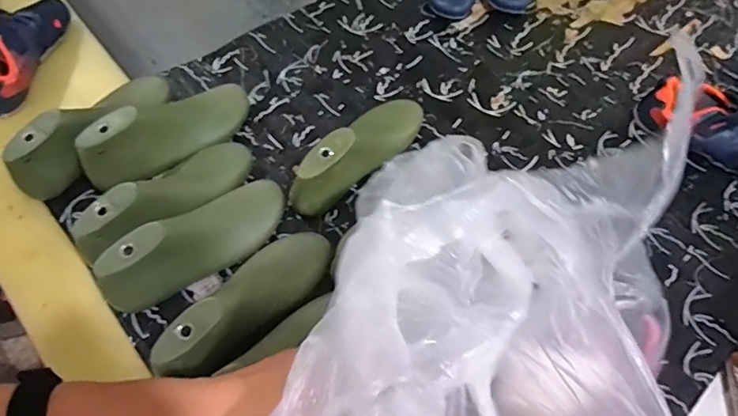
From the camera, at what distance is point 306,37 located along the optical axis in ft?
2.643

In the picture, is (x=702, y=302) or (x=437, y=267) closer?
(x=437, y=267)

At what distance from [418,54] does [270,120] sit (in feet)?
0.860

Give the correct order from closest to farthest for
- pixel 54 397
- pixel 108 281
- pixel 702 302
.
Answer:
pixel 54 397 < pixel 108 281 < pixel 702 302

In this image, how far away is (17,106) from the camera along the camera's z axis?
701 millimetres

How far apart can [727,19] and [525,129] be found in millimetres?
466

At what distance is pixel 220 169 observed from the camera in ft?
2.045

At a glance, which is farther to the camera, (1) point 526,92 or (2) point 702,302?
(1) point 526,92

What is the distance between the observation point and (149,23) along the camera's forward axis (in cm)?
90.2

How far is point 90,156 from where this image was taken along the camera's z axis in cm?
59.1

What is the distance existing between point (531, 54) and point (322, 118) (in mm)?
360

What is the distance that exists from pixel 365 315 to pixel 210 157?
1.372 feet

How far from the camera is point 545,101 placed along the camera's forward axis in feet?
2.540

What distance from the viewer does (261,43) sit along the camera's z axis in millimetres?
794

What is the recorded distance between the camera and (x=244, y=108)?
696 mm

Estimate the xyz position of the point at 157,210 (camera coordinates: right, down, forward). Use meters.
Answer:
(-0.237, 0.003, 0.573)

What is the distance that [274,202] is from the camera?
62.2cm

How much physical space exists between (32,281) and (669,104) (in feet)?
2.832

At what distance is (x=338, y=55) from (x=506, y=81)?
26.4 centimetres

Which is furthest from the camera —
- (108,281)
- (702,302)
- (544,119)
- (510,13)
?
(510,13)

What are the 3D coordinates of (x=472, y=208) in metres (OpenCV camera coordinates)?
(0.073, 0.000, 0.357)

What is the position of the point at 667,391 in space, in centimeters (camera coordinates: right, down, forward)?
(33.4, 20.5, 57.2)

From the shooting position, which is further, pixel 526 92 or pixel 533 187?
pixel 526 92
